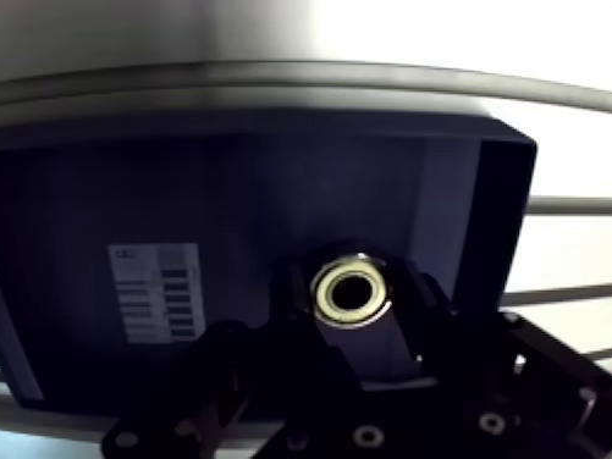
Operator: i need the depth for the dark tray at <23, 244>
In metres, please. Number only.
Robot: 0.164
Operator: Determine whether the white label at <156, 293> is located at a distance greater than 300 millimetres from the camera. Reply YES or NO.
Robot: NO
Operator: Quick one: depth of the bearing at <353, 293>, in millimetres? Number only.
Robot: 182
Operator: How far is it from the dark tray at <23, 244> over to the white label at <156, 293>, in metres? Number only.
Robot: 0.060
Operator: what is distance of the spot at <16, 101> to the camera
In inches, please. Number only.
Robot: 5.8
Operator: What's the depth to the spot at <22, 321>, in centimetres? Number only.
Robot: 16.5
